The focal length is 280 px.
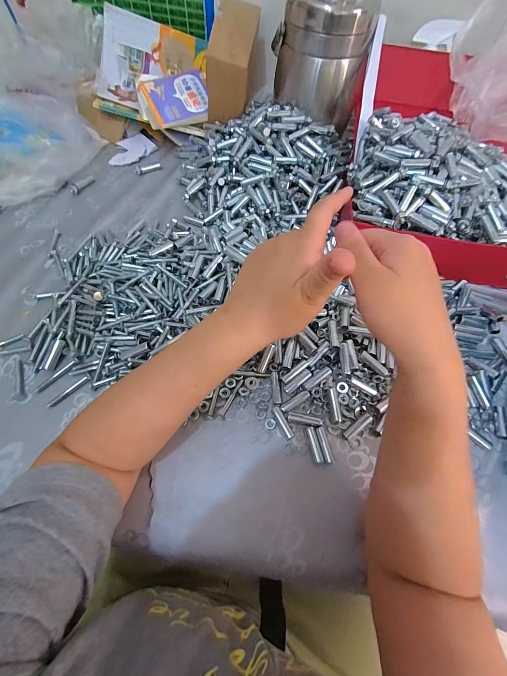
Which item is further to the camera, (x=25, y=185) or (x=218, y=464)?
(x=25, y=185)

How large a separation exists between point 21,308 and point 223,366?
13.90 inches

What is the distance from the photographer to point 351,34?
1.464 ft

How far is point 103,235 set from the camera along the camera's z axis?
45.3 cm

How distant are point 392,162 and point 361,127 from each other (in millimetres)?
99

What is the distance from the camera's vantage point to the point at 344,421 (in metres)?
0.332

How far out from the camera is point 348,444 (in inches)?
12.67

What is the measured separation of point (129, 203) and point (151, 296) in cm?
25.5

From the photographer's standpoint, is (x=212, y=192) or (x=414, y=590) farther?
(x=212, y=192)

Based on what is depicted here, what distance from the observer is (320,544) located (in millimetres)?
275

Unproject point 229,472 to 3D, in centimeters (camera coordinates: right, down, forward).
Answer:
(-2.7, 14.9, 30.5)

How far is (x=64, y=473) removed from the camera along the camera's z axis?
0.214 metres

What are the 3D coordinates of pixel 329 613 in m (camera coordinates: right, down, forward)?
(0.106, 0.386, 0.386)

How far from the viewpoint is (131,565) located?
391 millimetres

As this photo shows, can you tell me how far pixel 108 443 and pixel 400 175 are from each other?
0.490 metres

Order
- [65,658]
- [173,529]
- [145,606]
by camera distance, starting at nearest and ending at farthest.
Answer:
[65,658] < [145,606] < [173,529]

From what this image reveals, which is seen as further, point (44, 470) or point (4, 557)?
point (44, 470)

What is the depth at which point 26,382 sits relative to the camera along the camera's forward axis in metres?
0.337

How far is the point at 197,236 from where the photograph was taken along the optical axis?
45.5cm

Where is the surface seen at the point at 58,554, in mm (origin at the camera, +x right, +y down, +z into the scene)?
(-130, 144, 183)

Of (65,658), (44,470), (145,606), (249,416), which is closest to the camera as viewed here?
(65,658)

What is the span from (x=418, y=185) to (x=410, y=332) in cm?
31.5
